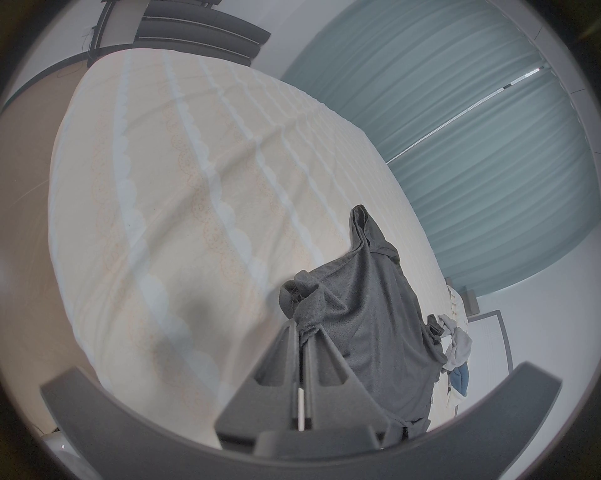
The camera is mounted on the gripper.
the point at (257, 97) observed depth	25.0 cm.
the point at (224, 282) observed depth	11.1 cm.
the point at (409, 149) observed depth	111.7 cm.
